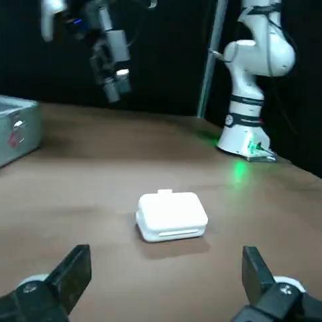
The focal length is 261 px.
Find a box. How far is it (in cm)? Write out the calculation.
Pixel: (172, 216)
Opposite edges: (135, 219), (204, 210)
Size in pixels = √((204 − 135)² + (219 − 210)²) = 70 px
True size ≈ 11.5 cm
Distance from the camera = focal length × true size / size in pixels = 261 × 11.5 / 70 = 42.9 cm
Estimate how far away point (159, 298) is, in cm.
31.2
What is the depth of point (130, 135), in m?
0.973
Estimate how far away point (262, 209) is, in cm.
58.0
